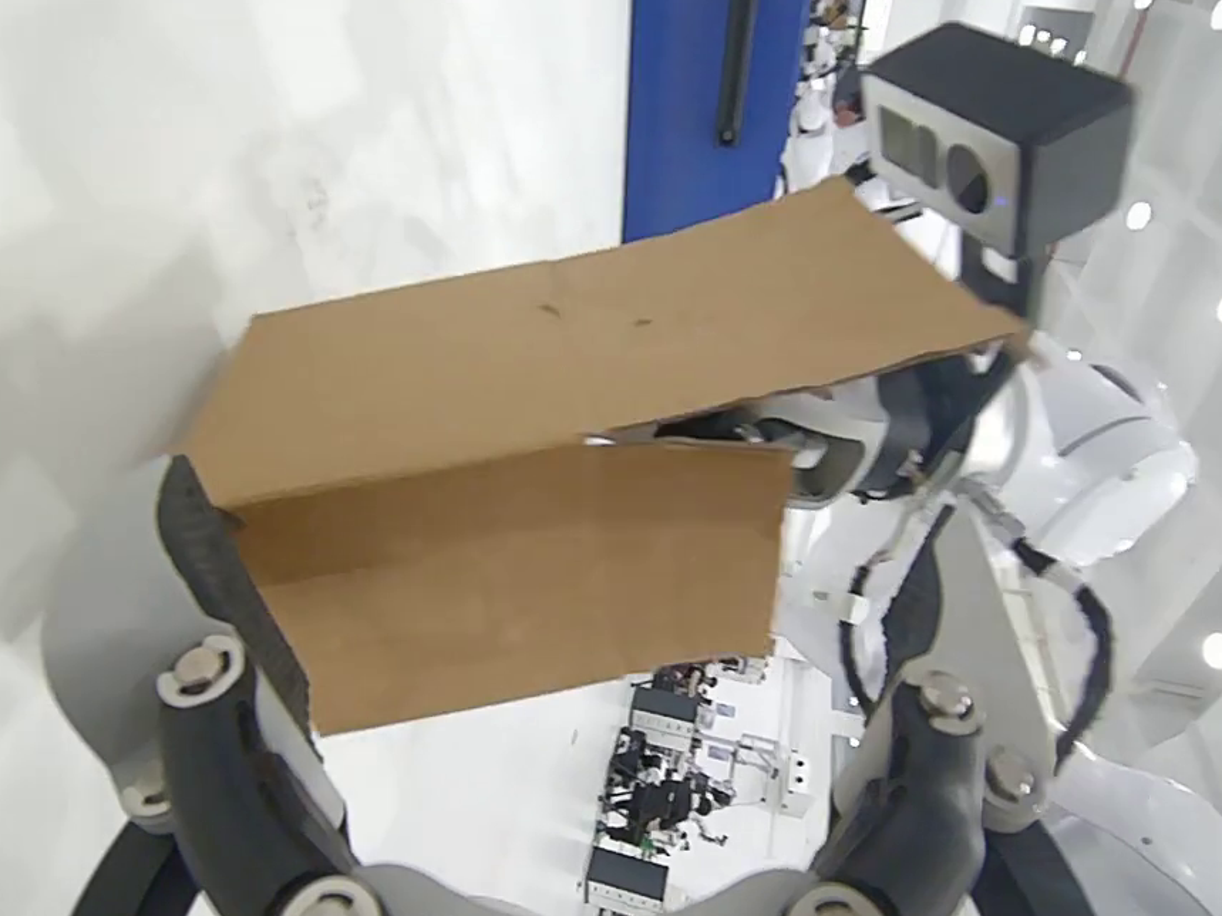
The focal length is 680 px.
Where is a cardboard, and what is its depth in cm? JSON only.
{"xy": [437, 539], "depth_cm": 13.8}
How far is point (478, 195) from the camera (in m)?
0.315
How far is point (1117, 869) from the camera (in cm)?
44.8
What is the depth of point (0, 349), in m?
0.124
